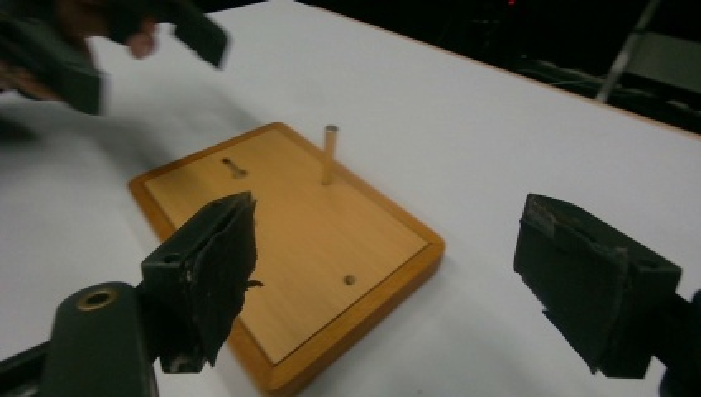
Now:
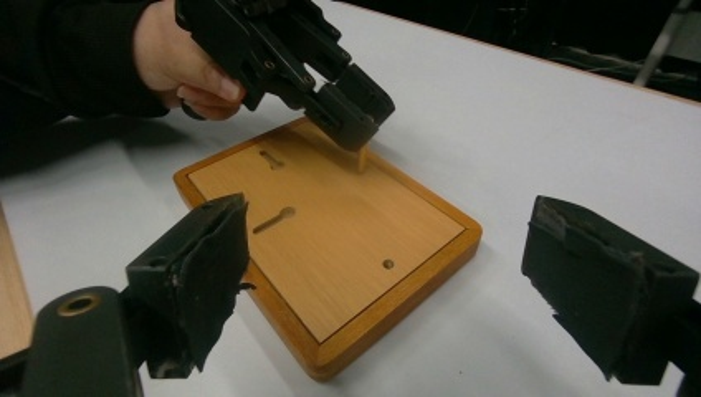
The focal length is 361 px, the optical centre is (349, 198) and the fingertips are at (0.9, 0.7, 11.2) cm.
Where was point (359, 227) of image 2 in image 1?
[321, 241]
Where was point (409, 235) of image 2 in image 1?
[372, 250]
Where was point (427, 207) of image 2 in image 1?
[391, 221]
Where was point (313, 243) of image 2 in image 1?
[273, 258]
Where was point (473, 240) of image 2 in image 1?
[436, 255]
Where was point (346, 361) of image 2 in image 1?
[301, 383]
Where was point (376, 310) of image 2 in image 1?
[334, 328]
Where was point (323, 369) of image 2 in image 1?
[277, 393]
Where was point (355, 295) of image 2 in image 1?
[313, 313]
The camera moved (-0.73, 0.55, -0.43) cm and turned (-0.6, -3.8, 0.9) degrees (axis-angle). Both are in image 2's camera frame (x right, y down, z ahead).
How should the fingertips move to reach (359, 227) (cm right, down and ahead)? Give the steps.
Same point in image 1: (321, 241)
Lens distortion: small
Without the rotation = (321, 241) rotated by (0.6, 3.8, -0.9) degrees = (346, 237)
Parallax in x = 346 - 359 = -13 px
Pixels from centre = 346 - 349 = -3 px
Depth = (focal length × move right - pixels from centre × move ahead) / parallax = (361 × (-0.73) - (-3) × (-0.43)) / (-13) = (-263.53 - 1.29) / (-13) = -264.82 / (-13) = 20.4 cm
Right of the camera = (x - centre x) × depth / focal length = (359 - 349) × 20.4 / 361 = 0.6 cm
Down from the camera = (y - centre y) × depth / focal length = (227 - 198) × 20.4 / 361 = 1.6 cm
From the fingertips = (right, down, depth) - fingertips = (0.6, 1.6, 20.4) - (0.9, 0.7, 11.2) = (-0.3, 0.9, 9.2) cm
Is that point where the fingertips would close? no
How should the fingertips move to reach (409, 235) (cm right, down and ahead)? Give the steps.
Same point in image 1: (372, 250)
Lens distortion: small
Without the rotation = (372, 250) rotated by (0.6, 3.8, -0.9) degrees = (397, 246)
Parallax in x = 397 - 409 = -12 px
Pixels from centre = 397 - 349 = 48 px
Depth = (focal length × move right - pixels from centre × move ahead) / parallax = (361 × (-0.73) - 48 × (-0.43)) / (-12) = (-263.53 - (-20.64)) / (-12) = -242.89 / (-12) = 20.2 cm
Right of the camera = (x - centre x) × depth / focal length = (409 - 349) × 20.2 / 361 = 3.4 cm
Down from the camera = (y - centre y) × depth / focal length = (235 - 198) × 20.2 / 361 = 2.1 cm
From the fingertips = (right, down, depth) - fingertips = (3.4, 2.1, 20.2) - (0.9, 0.7, 11.2) = (2.5, 1.4, 9.0) cm
Is that point where the fingertips would close? no
